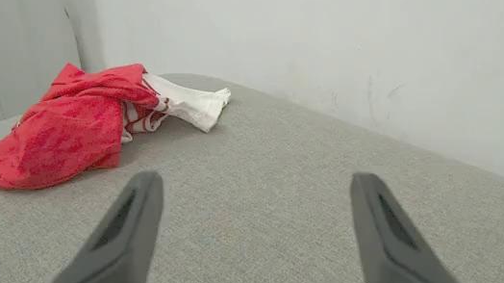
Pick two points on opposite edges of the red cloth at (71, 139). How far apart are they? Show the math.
Actual span ≈ 7.6 cm
Opposite edges: (39, 102), (96, 167)
Apparent span = sqrt((96 - 39)^2 + (167 - 102)^2) = 86 px
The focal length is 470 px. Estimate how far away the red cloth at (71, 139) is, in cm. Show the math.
Distance = focal length * actual span / apparent span = 470 * 7.6 / 86 = 41.5 cm
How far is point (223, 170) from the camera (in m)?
0.40
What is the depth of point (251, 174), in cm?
39.7
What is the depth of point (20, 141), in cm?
37.9
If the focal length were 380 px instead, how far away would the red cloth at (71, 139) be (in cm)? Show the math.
Distance = focal length * actual span / apparent span = 380 * 7.6 / 86 = 33.6 cm
